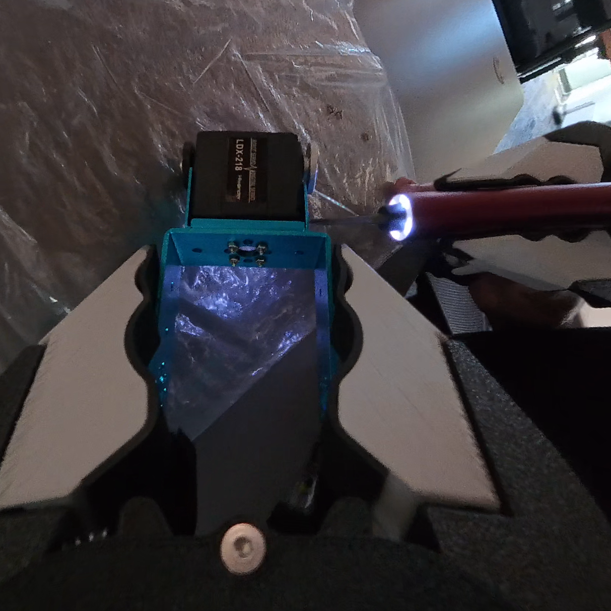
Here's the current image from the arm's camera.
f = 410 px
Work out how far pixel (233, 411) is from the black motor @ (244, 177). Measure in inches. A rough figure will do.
4 in.
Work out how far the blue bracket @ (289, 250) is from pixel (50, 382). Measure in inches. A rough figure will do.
3 in.
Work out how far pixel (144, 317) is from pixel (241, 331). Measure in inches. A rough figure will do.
3 in.
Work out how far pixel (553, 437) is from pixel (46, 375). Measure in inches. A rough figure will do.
11 in.
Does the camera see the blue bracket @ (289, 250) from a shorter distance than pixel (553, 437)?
Yes.
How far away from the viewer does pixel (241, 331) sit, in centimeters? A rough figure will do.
18 cm.
